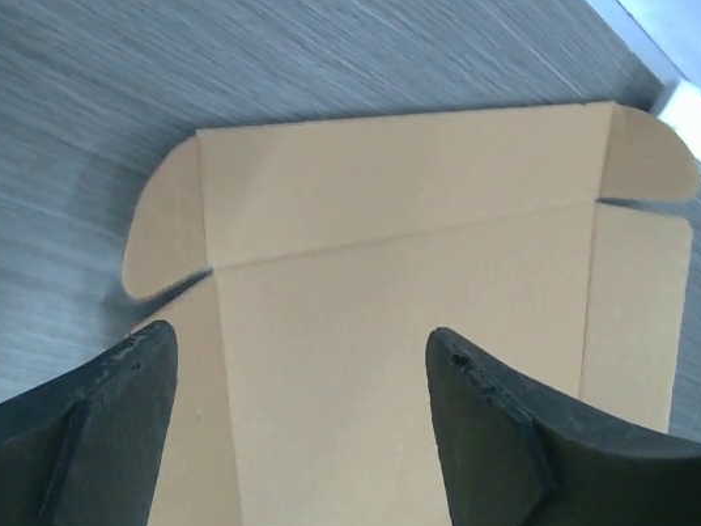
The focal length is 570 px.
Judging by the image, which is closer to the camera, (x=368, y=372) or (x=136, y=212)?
(x=136, y=212)

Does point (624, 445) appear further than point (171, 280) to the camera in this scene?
No

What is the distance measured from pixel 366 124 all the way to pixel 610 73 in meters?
0.17

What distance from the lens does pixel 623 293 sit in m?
0.40

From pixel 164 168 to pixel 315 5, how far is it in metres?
0.09

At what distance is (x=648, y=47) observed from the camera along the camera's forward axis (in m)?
0.35

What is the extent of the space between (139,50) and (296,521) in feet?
0.81

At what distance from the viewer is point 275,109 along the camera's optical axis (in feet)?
0.79

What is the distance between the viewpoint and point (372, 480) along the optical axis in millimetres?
326

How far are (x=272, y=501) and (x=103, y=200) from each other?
0.583ft

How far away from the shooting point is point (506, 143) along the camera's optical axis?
31.4 cm

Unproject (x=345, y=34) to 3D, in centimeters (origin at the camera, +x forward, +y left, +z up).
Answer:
(24.9, 0.2, 10.1)

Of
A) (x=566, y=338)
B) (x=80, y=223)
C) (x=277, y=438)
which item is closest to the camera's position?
(x=80, y=223)

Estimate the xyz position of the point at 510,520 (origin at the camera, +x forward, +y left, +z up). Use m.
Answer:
(0.087, -0.024, -0.039)

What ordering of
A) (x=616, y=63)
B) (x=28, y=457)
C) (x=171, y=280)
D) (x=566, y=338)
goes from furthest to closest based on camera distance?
(x=566, y=338) → (x=616, y=63) → (x=171, y=280) → (x=28, y=457)

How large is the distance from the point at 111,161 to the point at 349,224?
11.3cm

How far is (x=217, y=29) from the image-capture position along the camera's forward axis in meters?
0.22

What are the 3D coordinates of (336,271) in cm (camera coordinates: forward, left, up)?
(27.8, 0.7, -0.4)

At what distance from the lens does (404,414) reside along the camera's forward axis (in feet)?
1.07

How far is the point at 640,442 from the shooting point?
0.233ft

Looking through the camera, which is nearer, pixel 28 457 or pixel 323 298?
pixel 28 457

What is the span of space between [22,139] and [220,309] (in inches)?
4.13

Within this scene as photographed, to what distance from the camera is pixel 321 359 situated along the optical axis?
286mm
